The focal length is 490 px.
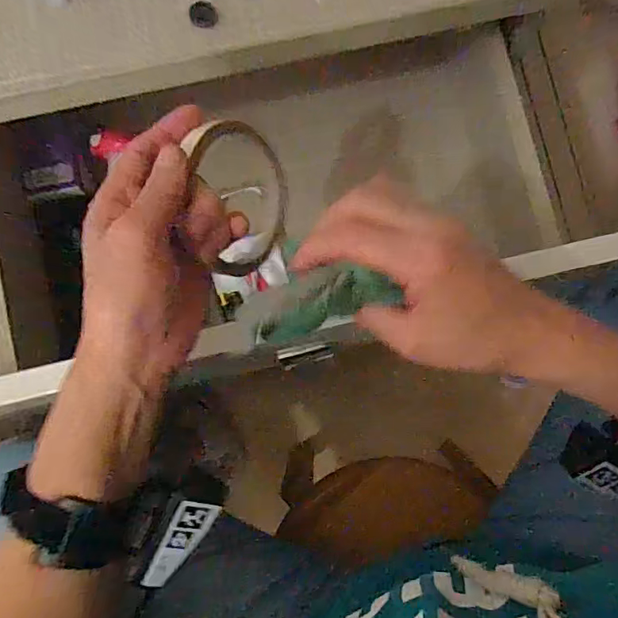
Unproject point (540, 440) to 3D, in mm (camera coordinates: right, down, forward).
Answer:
(145, 83, 285)

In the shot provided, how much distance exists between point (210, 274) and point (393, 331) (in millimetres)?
106

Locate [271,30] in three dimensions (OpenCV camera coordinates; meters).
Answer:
(-0.023, -0.187, 0.352)

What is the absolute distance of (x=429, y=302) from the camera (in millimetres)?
236

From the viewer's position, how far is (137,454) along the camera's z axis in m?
0.264

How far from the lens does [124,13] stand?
1.140 ft

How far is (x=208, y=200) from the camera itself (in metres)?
0.273

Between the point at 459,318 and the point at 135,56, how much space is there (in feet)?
0.936

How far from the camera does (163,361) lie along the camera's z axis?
0.262 meters

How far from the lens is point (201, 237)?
27.0 cm

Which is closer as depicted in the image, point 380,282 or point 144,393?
point 380,282

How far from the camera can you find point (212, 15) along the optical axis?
1.111 ft

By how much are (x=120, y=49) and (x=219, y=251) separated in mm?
177

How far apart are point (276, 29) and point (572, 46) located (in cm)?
61.1

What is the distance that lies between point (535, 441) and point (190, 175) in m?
0.253

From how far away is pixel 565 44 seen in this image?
0.741 m

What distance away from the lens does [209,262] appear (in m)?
0.275

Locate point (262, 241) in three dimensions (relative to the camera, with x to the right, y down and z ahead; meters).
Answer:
(-0.025, -0.038, 0.296)

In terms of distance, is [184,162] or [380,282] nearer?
[380,282]

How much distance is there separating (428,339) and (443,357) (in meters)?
0.012
